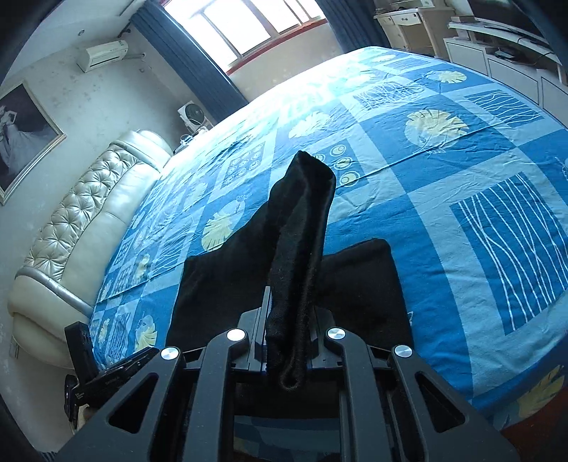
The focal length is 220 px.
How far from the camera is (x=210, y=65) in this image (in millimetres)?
2043

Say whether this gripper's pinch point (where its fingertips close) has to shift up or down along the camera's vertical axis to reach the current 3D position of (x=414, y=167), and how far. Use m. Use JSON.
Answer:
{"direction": "up", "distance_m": 0.137}

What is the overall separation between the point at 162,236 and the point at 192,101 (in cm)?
275.3

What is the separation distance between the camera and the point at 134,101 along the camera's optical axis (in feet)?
5.538

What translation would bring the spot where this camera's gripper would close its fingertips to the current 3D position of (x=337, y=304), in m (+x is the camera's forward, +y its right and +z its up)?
(0.050, 0.043, -0.021)

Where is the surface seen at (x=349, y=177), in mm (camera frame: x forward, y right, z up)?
(319, 98, 95)

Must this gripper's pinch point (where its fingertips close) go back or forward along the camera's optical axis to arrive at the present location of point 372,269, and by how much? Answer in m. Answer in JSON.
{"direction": "forward", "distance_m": 0.053}

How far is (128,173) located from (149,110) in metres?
1.275

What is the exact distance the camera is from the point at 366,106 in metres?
0.433

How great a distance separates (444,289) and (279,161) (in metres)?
0.425

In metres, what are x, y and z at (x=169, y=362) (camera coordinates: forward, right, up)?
(0.062, -0.043, -0.045)

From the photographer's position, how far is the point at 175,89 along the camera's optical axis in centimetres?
221.9

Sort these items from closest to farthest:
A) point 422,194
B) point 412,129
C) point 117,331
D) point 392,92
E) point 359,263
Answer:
point 359,263, point 422,194, point 412,129, point 392,92, point 117,331

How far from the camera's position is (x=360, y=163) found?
0.324 meters

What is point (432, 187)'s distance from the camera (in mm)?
225

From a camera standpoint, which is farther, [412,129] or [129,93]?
[129,93]

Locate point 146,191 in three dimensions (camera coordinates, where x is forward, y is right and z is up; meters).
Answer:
(1.371, -1.059, 0.356)

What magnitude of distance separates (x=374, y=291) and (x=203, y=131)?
229.6 cm

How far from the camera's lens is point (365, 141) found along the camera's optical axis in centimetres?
35.1

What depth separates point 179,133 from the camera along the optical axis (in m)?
2.210

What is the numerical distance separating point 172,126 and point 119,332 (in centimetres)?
252.6

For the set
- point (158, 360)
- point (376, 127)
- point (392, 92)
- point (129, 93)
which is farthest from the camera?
point (129, 93)

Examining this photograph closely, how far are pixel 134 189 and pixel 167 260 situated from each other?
46.31 inches

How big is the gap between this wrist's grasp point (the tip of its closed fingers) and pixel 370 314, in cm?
7.8

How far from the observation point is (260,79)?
2.381m

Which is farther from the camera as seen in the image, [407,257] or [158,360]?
[407,257]

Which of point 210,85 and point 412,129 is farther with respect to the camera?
point 210,85
